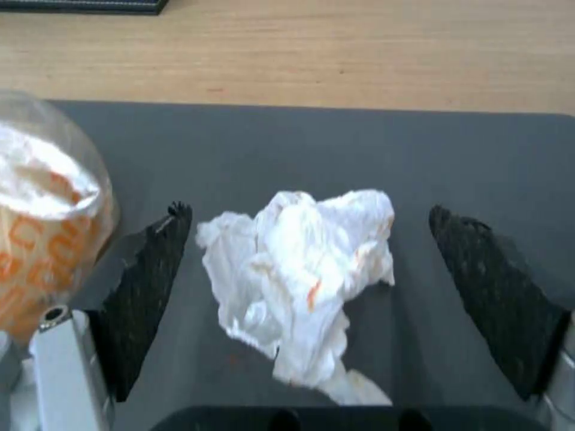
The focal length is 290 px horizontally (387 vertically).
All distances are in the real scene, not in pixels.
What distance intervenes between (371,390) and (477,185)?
0.125m

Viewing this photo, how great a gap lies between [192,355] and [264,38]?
235 millimetres

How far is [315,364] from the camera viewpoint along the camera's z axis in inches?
3.59

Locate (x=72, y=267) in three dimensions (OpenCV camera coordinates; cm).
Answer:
(-9.4, 1.6, 12.5)

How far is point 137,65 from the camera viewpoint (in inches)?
9.69

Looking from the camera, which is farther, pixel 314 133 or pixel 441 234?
pixel 314 133

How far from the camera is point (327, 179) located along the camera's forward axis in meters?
0.169

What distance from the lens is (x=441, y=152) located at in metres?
0.187

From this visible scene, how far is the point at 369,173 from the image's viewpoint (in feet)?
0.568

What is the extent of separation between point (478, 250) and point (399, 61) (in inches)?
7.86

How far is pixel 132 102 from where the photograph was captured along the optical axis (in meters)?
0.208

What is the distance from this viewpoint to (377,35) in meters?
0.285

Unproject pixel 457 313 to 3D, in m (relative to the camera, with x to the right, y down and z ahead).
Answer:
(0.074, 0.032, 0.128)

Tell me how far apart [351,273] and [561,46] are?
35.2 centimetres

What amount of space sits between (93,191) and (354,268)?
0.289ft

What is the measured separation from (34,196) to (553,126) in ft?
0.979

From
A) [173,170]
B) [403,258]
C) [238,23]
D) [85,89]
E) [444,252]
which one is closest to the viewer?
[444,252]

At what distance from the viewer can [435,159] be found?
0.183 m

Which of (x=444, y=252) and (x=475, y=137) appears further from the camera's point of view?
(x=475, y=137)

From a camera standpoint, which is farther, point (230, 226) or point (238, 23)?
point (238, 23)

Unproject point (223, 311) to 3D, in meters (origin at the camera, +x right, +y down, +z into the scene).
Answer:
(-0.026, 0.027, 0.114)

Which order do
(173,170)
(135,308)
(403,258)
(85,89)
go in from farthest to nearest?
(85,89)
(173,170)
(403,258)
(135,308)

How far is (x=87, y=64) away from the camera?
9.75 inches
